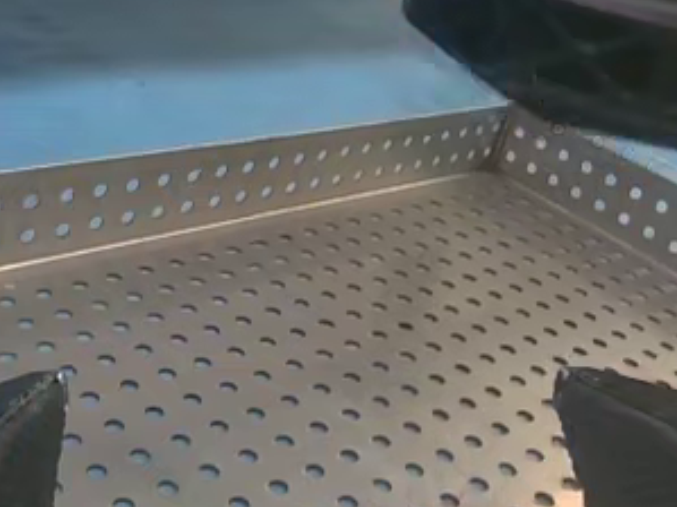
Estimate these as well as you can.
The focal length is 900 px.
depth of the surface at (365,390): 31.0 centimeters
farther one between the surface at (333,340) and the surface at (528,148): the surface at (528,148)
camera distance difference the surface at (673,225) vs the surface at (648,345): 7.0 centimeters
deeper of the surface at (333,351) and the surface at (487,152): the surface at (487,152)
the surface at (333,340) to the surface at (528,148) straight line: 22.2 centimeters
